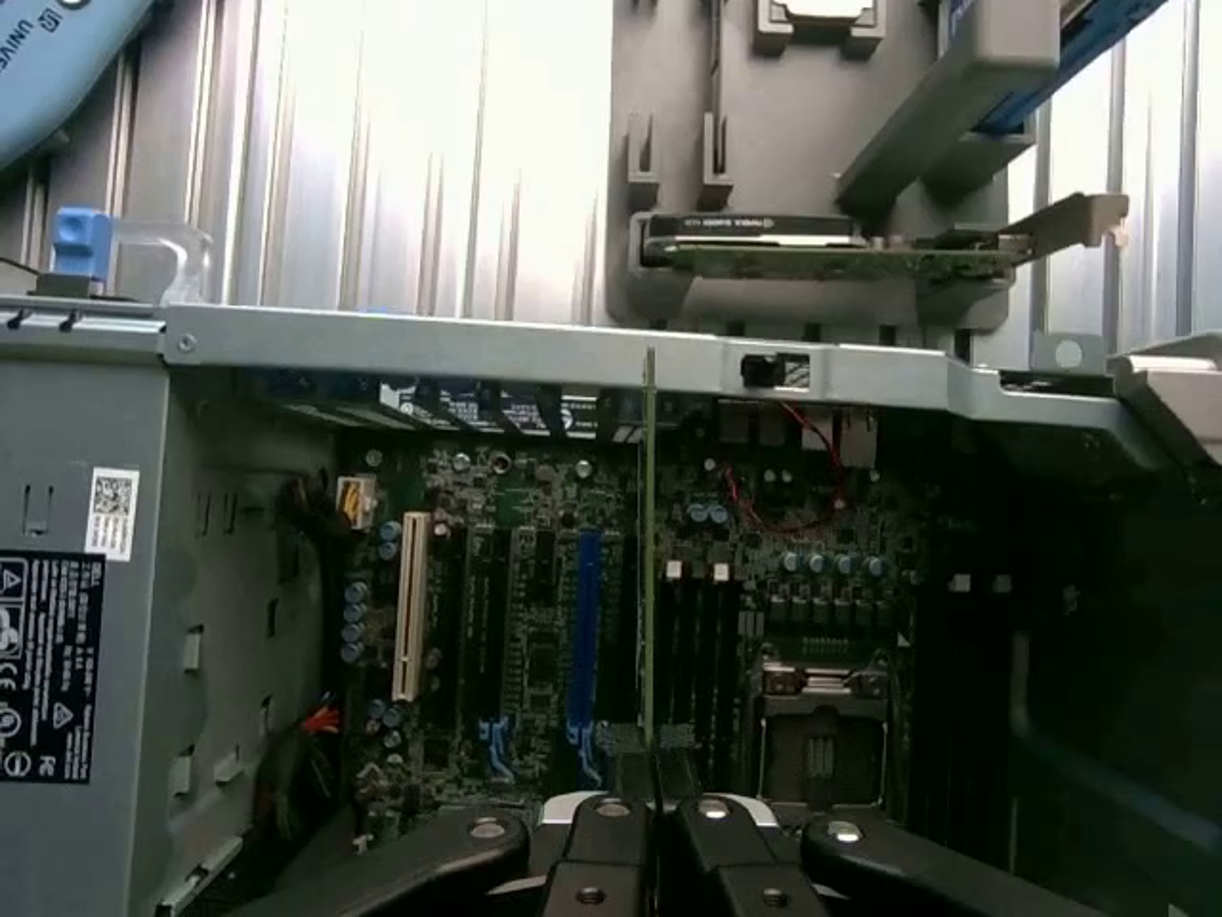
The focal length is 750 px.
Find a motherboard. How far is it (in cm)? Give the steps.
Pixel: (493, 621)
Opposite edges: (341, 640), (909, 610)
Apparent size = sqrt((909 - 341)^2 + (640 - 610)^2) = 569 px
True size ≈ 26.9 cm
Distance from the camera = focal length * true size / apparent size = 750 * 26.9 / 569 = 35.5 cm
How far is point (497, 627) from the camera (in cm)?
35.5
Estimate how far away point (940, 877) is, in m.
0.082
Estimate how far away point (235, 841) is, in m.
0.267
